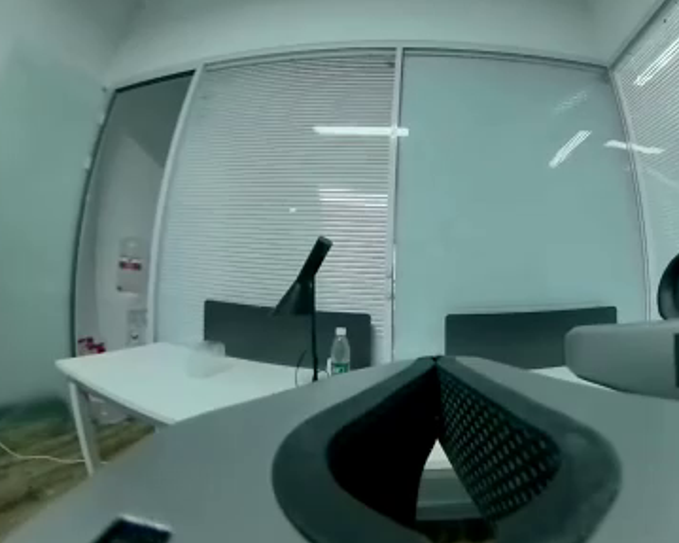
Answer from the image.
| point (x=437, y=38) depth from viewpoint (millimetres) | 1126 |
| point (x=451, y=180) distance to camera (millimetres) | 1140 |
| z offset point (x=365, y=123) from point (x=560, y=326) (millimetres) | 285 |
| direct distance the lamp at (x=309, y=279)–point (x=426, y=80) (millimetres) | 1121 |
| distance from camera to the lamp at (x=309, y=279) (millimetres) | 870 |
